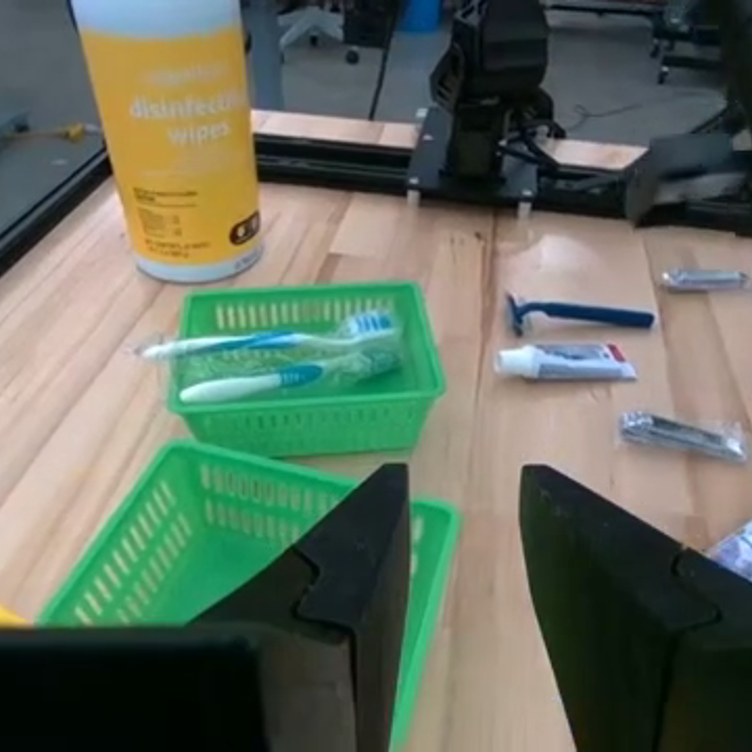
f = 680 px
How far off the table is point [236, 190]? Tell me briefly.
Measured up from the table, point [236, 190] is at 0.070 metres.
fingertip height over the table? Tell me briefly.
To bring its tips level with the table, the hand must descend 0.225 metres.
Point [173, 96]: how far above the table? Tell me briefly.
Relative to the table, the height of point [173, 96] is 0.146 metres.
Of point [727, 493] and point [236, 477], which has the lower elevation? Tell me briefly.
The one that's lower is point [727, 493].
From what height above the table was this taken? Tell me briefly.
The lens's height over the table is 0.313 metres.
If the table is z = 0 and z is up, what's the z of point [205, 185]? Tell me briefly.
Measured up from the table, point [205, 185] is at 0.082 metres.
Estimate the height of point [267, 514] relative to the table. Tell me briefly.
Point [267, 514] is 0.026 metres above the table.
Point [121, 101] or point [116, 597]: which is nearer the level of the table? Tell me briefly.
Of point [121, 101] and point [116, 597], point [116, 597] is lower.
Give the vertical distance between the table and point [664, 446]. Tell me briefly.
Relative to the table, the height of point [664, 446] is 0.000 metres.
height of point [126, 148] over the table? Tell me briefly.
Relative to the table, the height of point [126, 148] is 0.108 metres.
